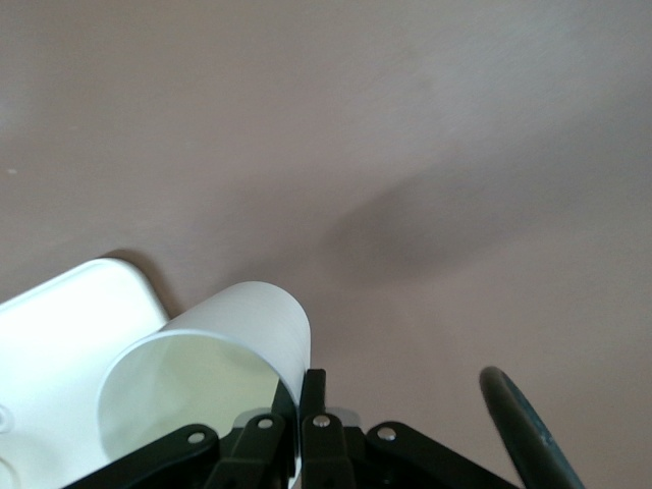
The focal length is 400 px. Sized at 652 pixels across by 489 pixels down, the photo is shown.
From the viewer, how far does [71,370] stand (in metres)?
0.334

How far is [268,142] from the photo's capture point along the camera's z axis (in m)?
0.282

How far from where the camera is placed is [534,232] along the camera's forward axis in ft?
0.913

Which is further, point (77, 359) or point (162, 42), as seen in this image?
point (77, 359)

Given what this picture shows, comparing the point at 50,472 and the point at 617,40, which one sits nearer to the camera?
the point at 617,40

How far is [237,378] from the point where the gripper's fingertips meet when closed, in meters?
0.054

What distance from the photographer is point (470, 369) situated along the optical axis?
0.305 meters

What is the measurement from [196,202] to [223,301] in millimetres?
153

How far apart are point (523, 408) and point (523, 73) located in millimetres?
216

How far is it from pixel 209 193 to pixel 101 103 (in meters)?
0.102

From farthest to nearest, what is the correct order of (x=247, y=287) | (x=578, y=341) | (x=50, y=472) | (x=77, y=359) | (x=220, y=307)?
1. (x=50, y=472)
2. (x=77, y=359)
3. (x=578, y=341)
4. (x=247, y=287)
5. (x=220, y=307)

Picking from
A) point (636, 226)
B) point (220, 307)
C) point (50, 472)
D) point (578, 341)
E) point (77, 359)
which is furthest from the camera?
point (50, 472)

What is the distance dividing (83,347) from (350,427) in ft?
0.972

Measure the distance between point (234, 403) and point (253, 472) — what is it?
0.356 ft

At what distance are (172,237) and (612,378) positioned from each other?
353 mm

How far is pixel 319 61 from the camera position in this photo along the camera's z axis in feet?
0.877

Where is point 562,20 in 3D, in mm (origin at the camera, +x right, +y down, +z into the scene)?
(149, -144, 249)

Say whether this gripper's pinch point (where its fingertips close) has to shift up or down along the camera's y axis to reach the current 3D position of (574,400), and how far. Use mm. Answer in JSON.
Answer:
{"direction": "down", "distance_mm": 60}

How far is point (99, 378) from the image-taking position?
333 millimetres

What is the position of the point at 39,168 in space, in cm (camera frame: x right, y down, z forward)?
(-22.4, -6.0, 30.2)

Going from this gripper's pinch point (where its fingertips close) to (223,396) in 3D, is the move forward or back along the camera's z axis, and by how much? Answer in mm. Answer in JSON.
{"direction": "forward", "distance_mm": 26}

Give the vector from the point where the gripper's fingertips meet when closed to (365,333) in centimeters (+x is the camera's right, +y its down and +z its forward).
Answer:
(3.9, 0.8, 14.2)

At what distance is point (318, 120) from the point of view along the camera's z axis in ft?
0.904

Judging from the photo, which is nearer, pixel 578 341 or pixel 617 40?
pixel 617 40

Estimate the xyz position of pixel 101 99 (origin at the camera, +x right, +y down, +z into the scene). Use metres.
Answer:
(-0.166, -0.108, 0.286)

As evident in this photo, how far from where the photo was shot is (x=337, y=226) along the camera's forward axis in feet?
0.953

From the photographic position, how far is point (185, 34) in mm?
271
